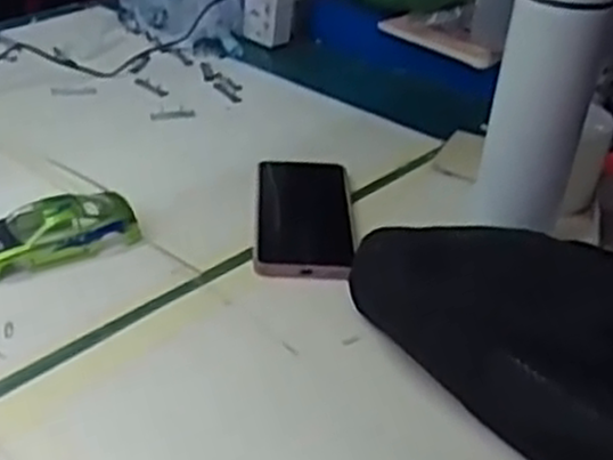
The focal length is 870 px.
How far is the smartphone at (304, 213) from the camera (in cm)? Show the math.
Edges: (304, 162), (304, 277)
Physical size across the view ≈ 9.2 cm
Apparent size = 277 - 162 = 115 px
Depth = focal length × physical size / apparent size = 870 × 9.2 / 115 = 69.6 cm
